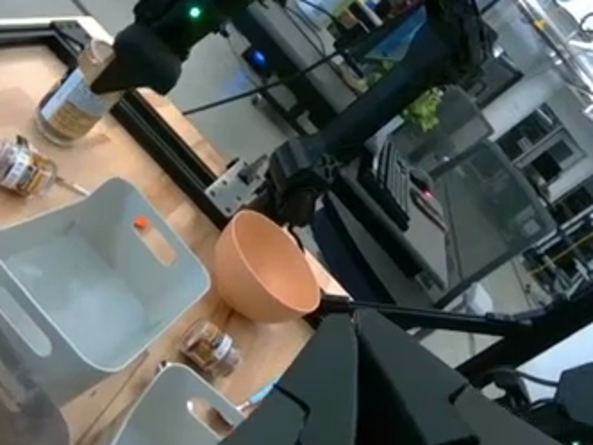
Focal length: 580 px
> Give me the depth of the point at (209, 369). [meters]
Somewhere near 0.573 m.
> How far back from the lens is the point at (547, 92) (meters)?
Roughly 4.290 m.
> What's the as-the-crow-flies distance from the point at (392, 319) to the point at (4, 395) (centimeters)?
They're about 56.0 cm apart.
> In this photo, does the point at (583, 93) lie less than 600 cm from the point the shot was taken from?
Yes
